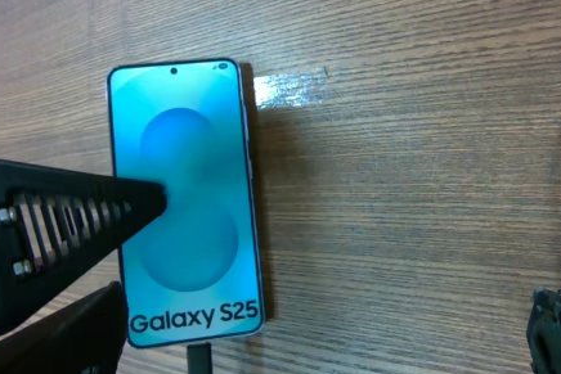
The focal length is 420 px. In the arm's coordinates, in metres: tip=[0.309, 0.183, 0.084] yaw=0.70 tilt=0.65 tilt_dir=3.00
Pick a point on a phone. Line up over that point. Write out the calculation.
Phone: at (180, 138)
Spot straight below the gripper: (430, 246)
Gap right in the picture ≈ -0.118 m
Gap up in the picture ≈ 0.048 m
Picture right, in the arm's axes = (cos(yaw), sin(yaw)) = (cos(0.70), sin(0.70)) = (0.765, 0.644)
Picture up, in the arm's axes = (-sin(yaw), cos(yaw)) = (-0.644, 0.765)
Move = gap right × picture right + gap up × picture up = -0.118 × (0.765, 0.644) + 0.048 × (-0.644, 0.765) = (-0.121, -0.039) m
Goal = tip + move = (0.309, 0.183) + (-0.121, -0.039) = (0.188, 0.144) m
Distance to move = √((-0.121)² + (-0.039)²) = 0.127 m
Already lined up (within 0.02 m)? 0.127 ≥ 0.02, so no
